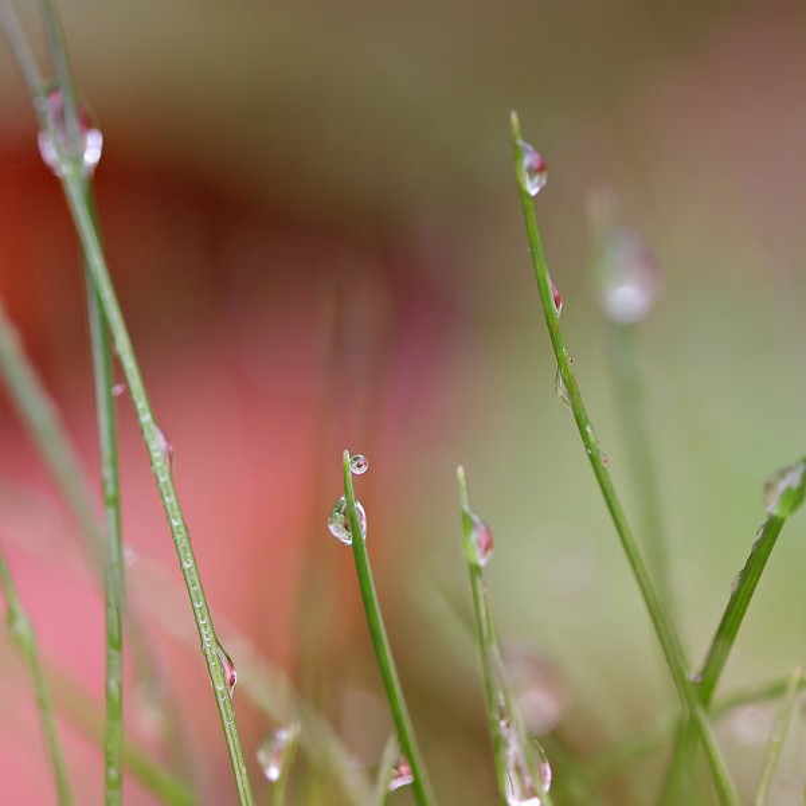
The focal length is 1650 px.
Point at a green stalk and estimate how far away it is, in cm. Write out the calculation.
Position in the image: (383, 649)
Edges: (345, 450), (423, 805)
Apparent size = sqrt((423 - 345)^2 + (805 - 450)^2) = 363 px
Physical size: about 1.4 cm
Depth = focal length * physical size / apparent size = 1650 * 1.4 / 363 = 6.4 cm
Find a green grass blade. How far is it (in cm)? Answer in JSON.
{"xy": [778, 738], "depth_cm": 6.6}
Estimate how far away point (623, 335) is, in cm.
9.1
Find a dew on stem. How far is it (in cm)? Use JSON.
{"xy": [61, 137], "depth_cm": 7.2}
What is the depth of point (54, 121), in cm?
7.3
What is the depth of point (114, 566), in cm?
6.9
